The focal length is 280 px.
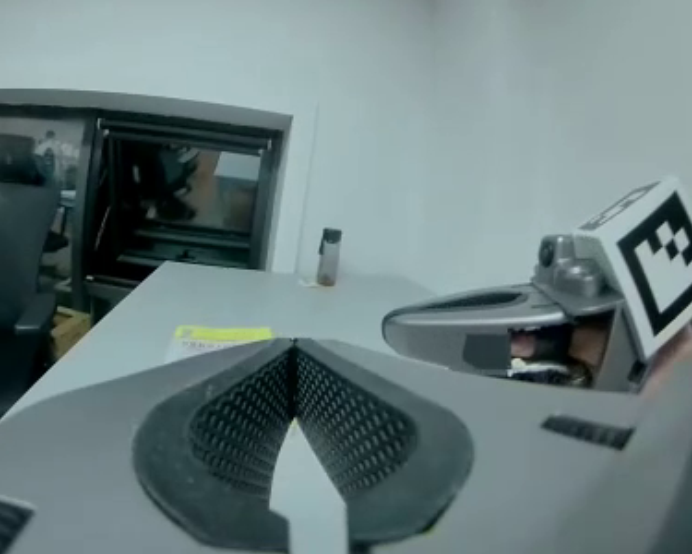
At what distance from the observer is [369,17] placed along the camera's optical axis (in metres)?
0.879

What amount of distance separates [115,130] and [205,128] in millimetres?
443

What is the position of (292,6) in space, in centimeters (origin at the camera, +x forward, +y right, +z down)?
(76.2, -16.9, -105.9)

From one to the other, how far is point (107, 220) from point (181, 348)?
3.905ft

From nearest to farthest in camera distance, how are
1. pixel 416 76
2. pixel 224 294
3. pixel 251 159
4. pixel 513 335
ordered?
pixel 513 335 < pixel 224 294 < pixel 416 76 < pixel 251 159

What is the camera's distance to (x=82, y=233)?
933 millimetres

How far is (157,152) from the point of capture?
43.67 inches

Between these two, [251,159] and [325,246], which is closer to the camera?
[325,246]

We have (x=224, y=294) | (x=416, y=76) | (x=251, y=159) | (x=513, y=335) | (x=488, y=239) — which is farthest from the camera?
(x=251, y=159)

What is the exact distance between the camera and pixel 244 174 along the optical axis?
1270mm

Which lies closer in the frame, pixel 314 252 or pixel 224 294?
pixel 224 294

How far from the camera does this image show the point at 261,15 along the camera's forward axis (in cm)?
73.4

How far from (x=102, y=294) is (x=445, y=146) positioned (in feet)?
5.619

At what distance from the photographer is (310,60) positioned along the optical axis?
2.806 ft

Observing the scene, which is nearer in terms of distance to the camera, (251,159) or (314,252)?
(314,252)

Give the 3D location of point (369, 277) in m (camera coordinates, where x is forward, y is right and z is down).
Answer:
(1.173, 0.099, 0.005)

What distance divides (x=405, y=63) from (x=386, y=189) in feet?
1.873

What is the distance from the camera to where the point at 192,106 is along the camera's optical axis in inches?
32.01

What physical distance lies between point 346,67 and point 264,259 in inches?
36.57

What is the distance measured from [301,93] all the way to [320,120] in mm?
129

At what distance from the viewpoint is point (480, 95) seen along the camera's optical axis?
2.806ft

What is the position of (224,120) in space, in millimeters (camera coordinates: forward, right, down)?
(1008, -524, -674)

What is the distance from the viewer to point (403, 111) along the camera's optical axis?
3.413 feet
